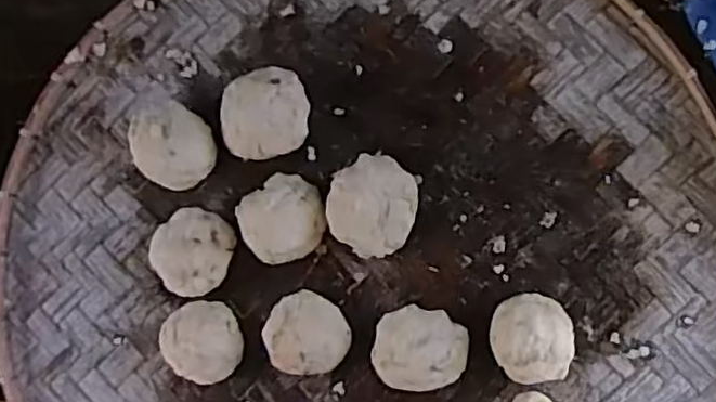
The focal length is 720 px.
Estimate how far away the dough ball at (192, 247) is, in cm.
69.9
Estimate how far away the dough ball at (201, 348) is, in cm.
70.0
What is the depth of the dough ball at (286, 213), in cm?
67.8
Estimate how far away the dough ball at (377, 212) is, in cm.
66.7
